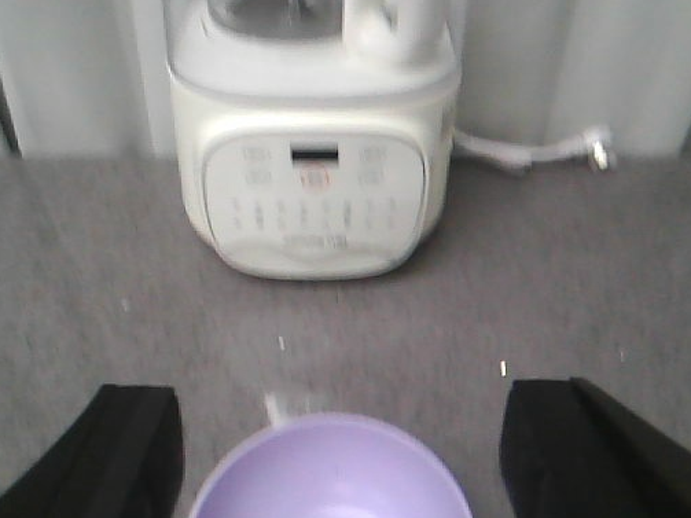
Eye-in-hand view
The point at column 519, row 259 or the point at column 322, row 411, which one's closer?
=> The point at column 322, row 411
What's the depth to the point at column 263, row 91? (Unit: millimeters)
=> 409 millimetres
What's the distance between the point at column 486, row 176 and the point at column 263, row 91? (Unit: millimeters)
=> 284 millimetres
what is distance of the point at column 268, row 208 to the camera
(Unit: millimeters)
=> 455 millimetres
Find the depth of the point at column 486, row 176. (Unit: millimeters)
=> 628 millimetres
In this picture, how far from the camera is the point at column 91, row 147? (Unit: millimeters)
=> 641 millimetres
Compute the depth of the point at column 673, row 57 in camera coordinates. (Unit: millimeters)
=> 591 millimetres
